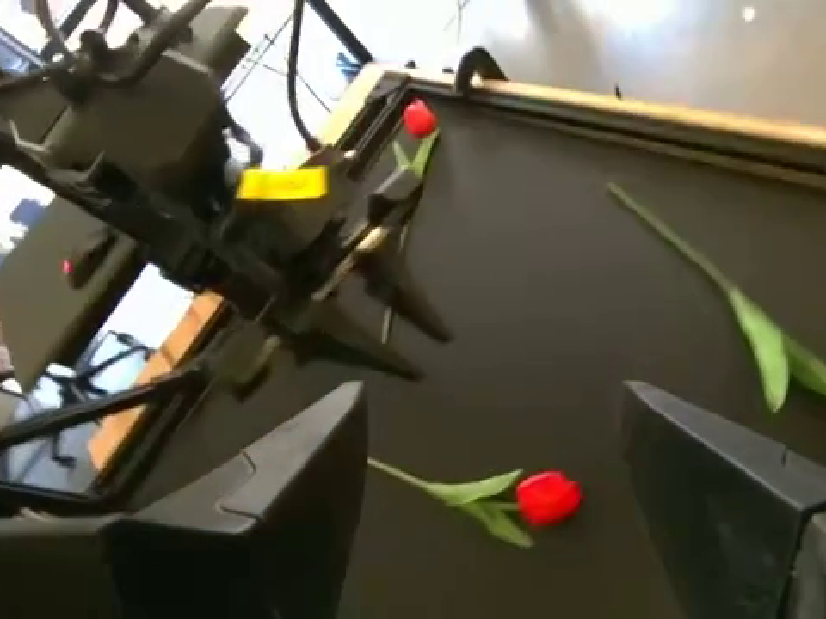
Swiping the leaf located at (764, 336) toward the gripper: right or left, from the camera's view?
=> Left
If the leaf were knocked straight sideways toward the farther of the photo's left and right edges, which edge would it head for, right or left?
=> Left
